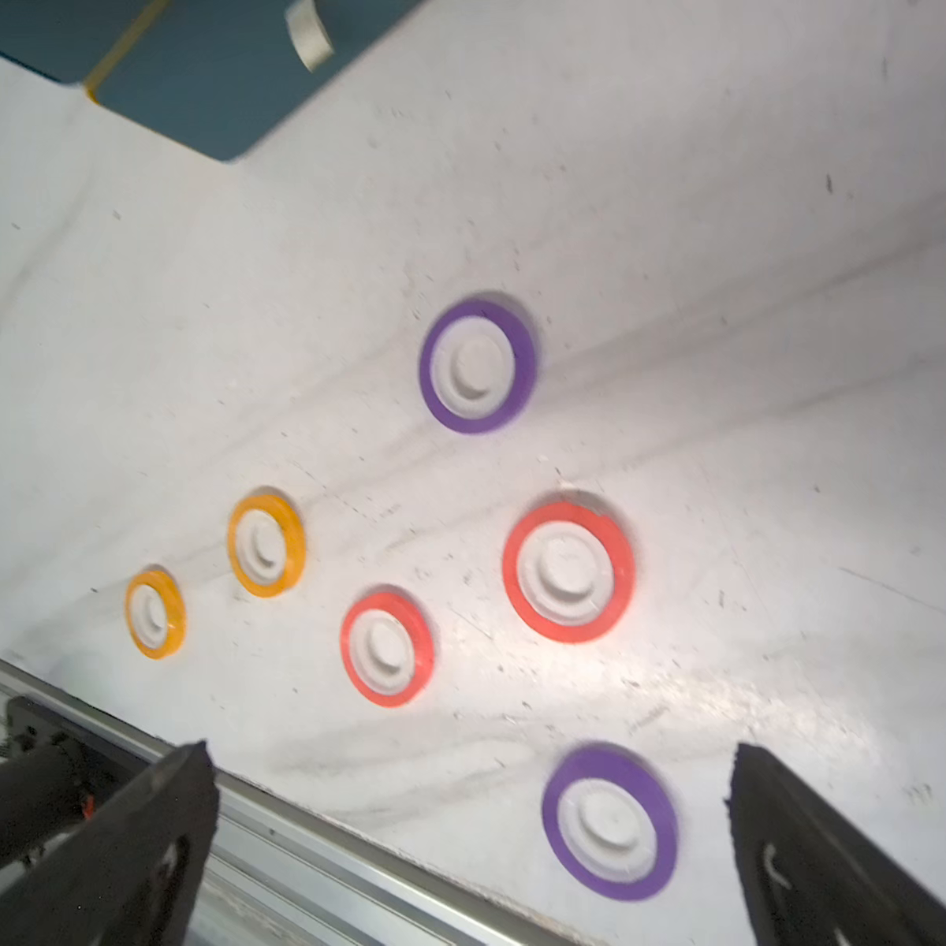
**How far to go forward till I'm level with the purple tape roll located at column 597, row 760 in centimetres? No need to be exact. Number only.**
9

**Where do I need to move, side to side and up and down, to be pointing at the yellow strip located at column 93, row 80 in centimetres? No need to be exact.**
left by 17, then up by 13

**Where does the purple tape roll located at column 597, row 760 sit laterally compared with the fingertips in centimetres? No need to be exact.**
right by 5

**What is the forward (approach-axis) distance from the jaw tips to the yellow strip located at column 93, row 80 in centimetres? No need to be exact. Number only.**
22

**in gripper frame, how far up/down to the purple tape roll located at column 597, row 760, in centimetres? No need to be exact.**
down by 11

